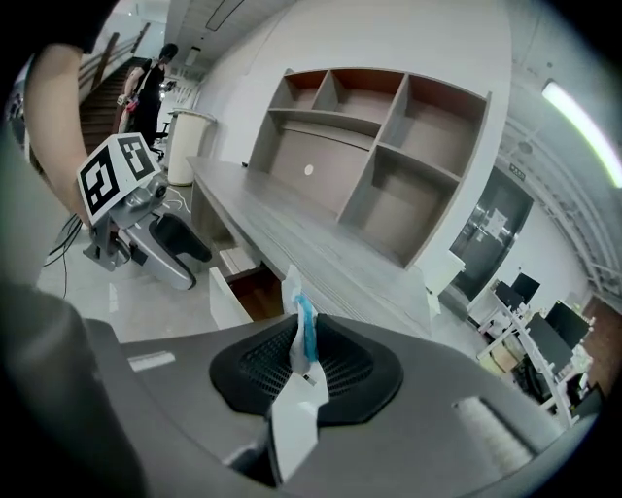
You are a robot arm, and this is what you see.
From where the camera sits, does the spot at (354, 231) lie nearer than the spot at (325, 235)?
no

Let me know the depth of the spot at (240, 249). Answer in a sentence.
The spot at (240, 249) lies at roughly 0.821 m from the camera.

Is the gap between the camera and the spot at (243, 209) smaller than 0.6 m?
yes

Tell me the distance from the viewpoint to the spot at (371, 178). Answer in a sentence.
The distance from the camera to the spot at (371, 178) is 0.469 m.

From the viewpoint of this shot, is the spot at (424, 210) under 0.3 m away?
no

